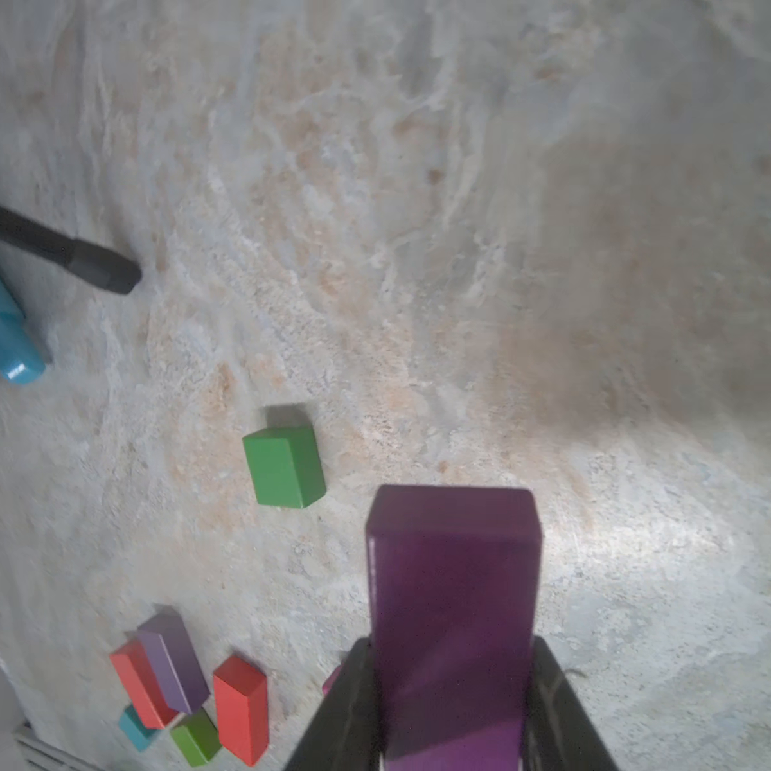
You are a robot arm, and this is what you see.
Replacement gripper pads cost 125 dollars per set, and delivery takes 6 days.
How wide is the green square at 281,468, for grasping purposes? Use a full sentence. A grasp on the green square at 281,468 requires a jaw opening of about 1.3 inches.
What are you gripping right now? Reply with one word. Block
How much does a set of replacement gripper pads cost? 125 dollars
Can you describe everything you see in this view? A dark purple block is held between black gripper fingers above a mottled grey and tan surface. A green block sits alone near the middle, and a group of red, purple, green and blue blocks lies at the lower left. At the left edge, a black rod-shaped object and a shiny blue object are partly in view.
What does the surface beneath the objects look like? Mottled grey and tan, like stone
